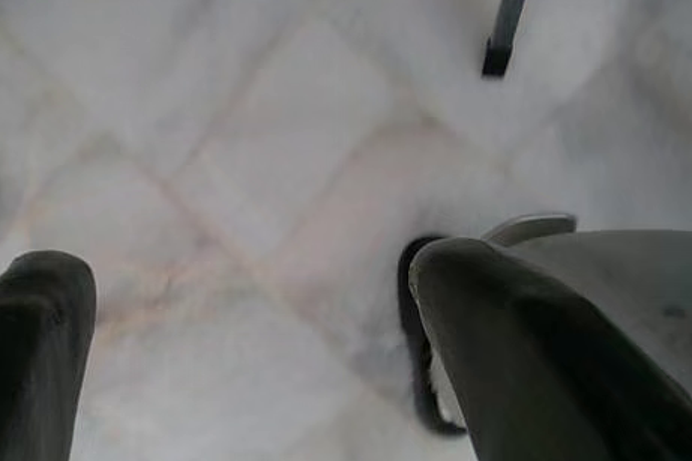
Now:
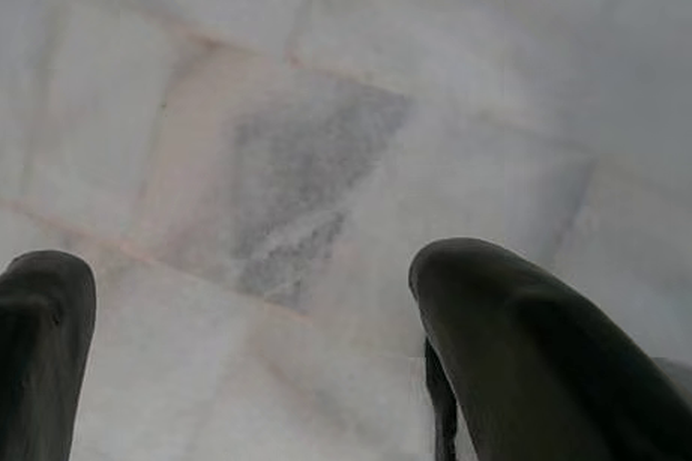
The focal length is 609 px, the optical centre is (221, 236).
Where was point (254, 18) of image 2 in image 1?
[483, 115]
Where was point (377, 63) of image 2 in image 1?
[587, 213]
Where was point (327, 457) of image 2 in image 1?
out of view
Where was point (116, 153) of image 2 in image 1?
[289, 180]
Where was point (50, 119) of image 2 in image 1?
[238, 117]
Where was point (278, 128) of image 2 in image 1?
[460, 229]
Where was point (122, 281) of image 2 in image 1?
[239, 303]
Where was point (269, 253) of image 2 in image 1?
[397, 343]
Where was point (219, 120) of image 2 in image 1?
[405, 195]
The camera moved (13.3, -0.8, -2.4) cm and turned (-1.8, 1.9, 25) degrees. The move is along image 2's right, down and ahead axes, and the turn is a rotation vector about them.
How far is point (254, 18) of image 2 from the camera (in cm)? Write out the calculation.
Match in image 1: (483, 115)
Lens distortion: small
Without the rotation = (483, 115) rotated by (1.8, -1.9, -25) degrees = (383, 2)
Parallax in x = 383 - 254 = 129 px
Pixels from centre = 383 - 221 = 162 px
Depth = (focal length × move right - pixels from centre × move ahead) / parallax = (609 × 13.3 - 162 × (-2.4)) / 129 = (8099.7 - (-388.8)) / 129 = 8488.5 / 129 = 65.8 cm
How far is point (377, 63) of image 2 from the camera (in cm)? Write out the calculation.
Match in image 1: (587, 213)
Lens distortion: small
Without the rotation = (587, 213) rotated by (1.8, -1.9, -25) degrees = (515, 49)
Parallax in x = 515 - 377 = 138 px
Pixels from centre = 515 - 221 = 294 px
Depth = (focal length × move right - pixels from centre × move ahead) / parallax = (609 × 13.3 - 294 × (-2.4)) / 138 = (8099.7 - (-705.6)) / 138 = 8805.3 / 138 = 63.8 cm
